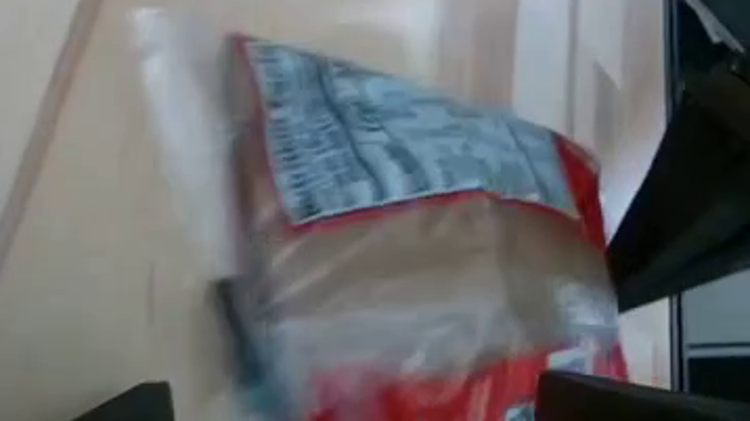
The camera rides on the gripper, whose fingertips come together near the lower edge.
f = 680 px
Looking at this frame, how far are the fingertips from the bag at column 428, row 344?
1.1 inches.
